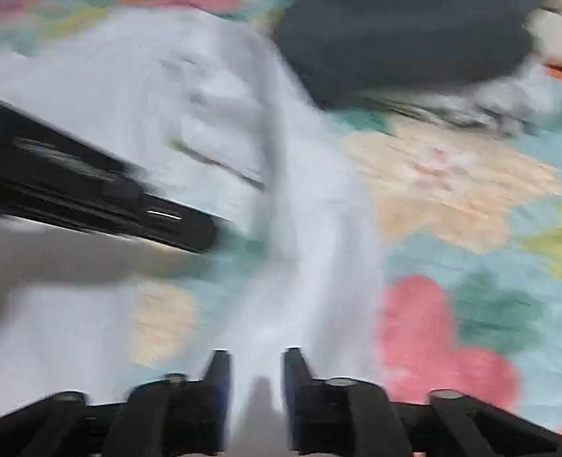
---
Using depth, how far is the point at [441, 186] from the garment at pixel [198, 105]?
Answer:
182 mm
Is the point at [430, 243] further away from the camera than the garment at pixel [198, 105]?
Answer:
no
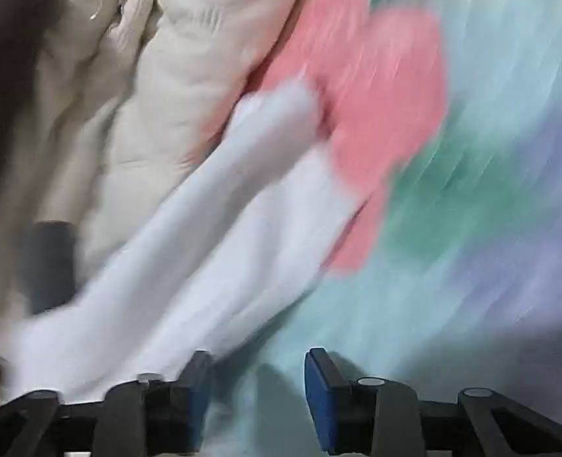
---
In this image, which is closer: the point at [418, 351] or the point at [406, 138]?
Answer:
the point at [418, 351]
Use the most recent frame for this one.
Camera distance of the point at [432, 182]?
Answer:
133 mm
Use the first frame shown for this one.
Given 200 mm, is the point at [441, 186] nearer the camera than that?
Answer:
no
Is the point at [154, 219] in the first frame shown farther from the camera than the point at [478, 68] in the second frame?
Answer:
yes
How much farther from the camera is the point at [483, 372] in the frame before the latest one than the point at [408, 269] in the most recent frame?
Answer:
47 mm
